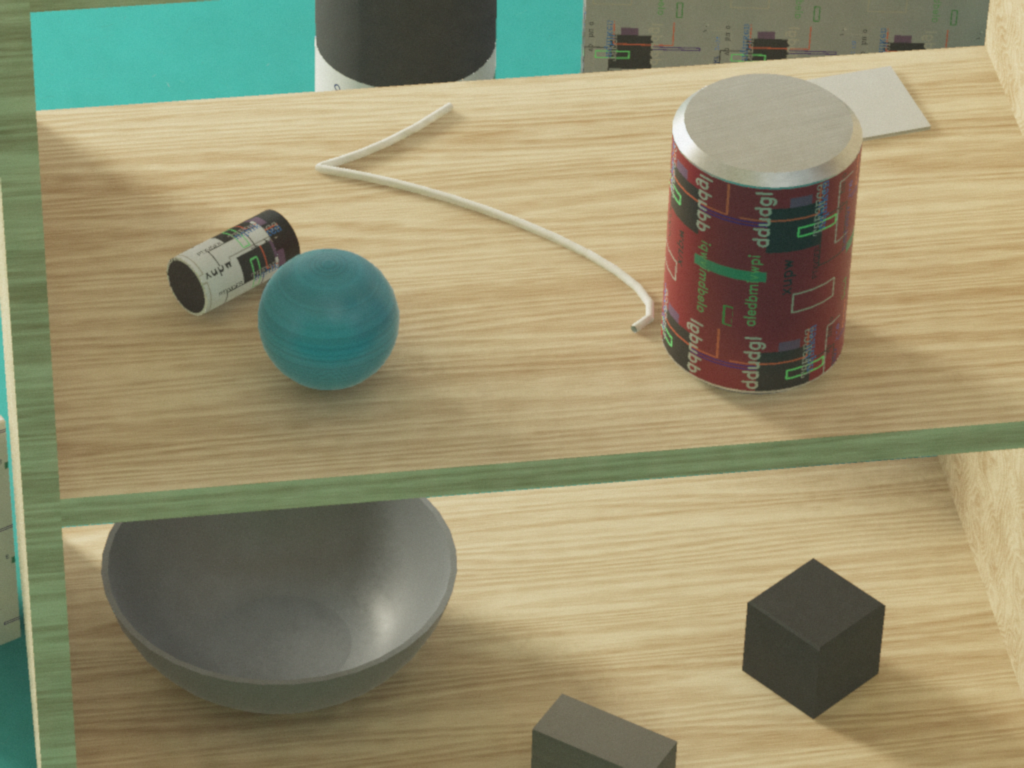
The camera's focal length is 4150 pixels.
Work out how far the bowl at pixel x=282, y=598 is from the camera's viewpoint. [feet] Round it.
6

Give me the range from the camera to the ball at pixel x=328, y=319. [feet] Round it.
5

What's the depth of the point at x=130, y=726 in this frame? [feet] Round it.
6

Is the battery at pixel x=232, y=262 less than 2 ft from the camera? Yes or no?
no

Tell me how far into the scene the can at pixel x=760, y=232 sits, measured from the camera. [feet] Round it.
5

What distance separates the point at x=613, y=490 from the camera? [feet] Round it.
6

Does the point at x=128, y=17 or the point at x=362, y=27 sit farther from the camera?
point at x=128, y=17

